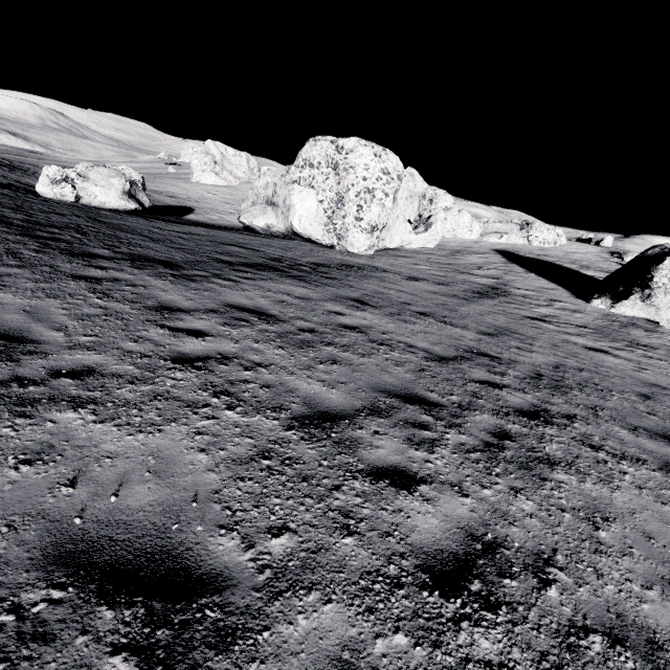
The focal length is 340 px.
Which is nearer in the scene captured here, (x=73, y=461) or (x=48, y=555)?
(x=48, y=555)

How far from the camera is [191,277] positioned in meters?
8.94

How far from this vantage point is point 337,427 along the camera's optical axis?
424cm

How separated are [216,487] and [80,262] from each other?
778cm

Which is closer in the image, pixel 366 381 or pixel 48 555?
pixel 48 555

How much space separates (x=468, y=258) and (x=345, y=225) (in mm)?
13299

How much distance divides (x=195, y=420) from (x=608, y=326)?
64.9ft

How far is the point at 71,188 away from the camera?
18.8 metres

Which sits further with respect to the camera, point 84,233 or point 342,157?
point 342,157

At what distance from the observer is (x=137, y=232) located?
543 inches

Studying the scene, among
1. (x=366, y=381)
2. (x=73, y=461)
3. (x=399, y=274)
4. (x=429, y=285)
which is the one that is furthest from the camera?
(x=399, y=274)

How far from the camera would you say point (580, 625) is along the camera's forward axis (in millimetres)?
2604

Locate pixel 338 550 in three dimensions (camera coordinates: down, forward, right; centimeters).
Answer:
(174, 271, 3)

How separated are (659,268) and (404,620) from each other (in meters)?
24.0

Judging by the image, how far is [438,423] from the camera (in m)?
4.93

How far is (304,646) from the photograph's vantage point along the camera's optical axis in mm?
2061

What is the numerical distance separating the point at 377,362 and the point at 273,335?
209cm

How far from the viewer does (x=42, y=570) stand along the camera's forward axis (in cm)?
211

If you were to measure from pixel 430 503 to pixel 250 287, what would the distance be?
24.7 feet

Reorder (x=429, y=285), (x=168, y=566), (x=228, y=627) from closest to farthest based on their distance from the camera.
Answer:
(x=228, y=627) < (x=168, y=566) < (x=429, y=285)

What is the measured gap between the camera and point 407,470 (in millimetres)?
3801

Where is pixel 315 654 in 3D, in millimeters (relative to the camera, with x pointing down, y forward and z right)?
(1945, 2037, -118)

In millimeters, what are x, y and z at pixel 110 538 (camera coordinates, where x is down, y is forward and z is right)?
(1441, 2371, -1589)
